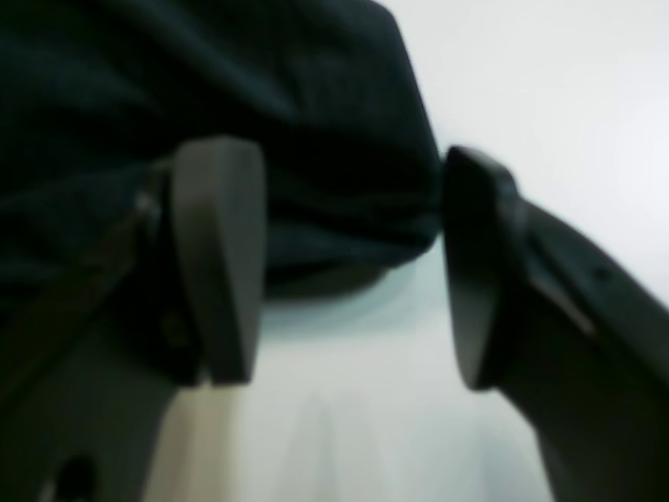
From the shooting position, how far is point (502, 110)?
0.190m

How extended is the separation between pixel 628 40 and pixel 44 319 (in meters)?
0.201

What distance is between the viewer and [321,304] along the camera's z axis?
0.182m

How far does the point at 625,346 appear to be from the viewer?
2.49 inches

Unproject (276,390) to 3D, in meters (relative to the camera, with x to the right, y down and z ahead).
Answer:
(-0.017, 0.042, 0.178)

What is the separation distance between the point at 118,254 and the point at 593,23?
18.3 centimetres

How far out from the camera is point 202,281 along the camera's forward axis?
0.087 metres

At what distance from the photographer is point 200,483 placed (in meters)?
0.174

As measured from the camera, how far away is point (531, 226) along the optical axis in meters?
0.084

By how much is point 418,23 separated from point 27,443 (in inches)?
7.00

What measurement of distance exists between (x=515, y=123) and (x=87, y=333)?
158mm

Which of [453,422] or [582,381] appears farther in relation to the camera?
[453,422]

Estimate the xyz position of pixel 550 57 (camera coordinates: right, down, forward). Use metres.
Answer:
(0.074, -0.067, 0.193)

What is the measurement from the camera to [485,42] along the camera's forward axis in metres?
0.194

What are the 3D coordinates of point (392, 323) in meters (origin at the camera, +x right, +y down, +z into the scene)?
(0.018, 0.023, 0.181)

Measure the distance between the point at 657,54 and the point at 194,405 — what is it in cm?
19.2

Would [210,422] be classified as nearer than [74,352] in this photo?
No

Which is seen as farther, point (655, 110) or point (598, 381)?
point (655, 110)

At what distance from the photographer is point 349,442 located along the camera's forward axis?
0.175 m

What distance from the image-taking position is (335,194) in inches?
6.20

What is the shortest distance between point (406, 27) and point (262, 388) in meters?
0.129
